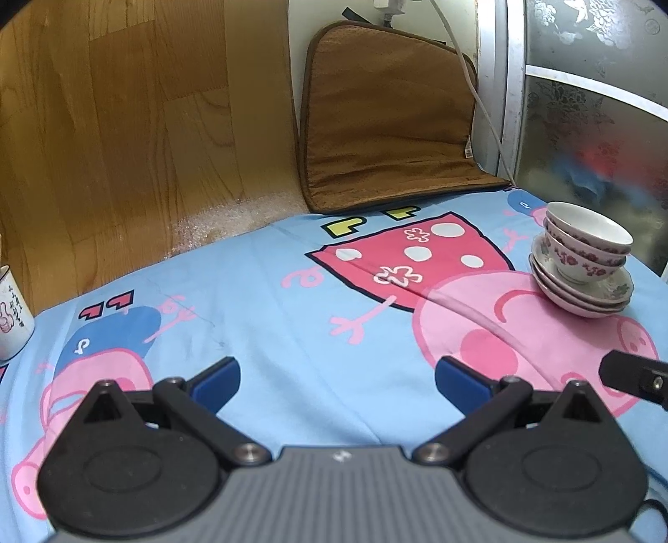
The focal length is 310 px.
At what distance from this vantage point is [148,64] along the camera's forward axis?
246mm

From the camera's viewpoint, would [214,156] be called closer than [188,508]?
No

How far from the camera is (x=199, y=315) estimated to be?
0.815 feet

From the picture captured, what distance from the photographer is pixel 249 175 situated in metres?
0.405

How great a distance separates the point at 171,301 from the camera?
266 mm

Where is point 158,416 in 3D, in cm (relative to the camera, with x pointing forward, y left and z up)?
(8.2, 5.9, -4.2)

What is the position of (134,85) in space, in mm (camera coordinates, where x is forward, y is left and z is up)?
(252, 250, 243)

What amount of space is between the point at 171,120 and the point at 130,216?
0.137m

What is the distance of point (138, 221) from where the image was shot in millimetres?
344

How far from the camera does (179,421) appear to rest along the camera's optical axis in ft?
0.232

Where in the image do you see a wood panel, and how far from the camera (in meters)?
[104, 146], 0.272 meters

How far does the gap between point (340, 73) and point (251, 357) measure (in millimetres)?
386

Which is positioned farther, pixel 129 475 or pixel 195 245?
pixel 195 245

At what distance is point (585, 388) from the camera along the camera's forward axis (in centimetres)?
7.1

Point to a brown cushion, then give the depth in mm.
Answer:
(384, 121), 435 mm

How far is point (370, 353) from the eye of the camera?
0.683 feet

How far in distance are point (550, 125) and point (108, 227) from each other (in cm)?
77.3

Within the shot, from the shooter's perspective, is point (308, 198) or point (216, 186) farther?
point (308, 198)

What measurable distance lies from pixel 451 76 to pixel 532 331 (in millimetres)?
478
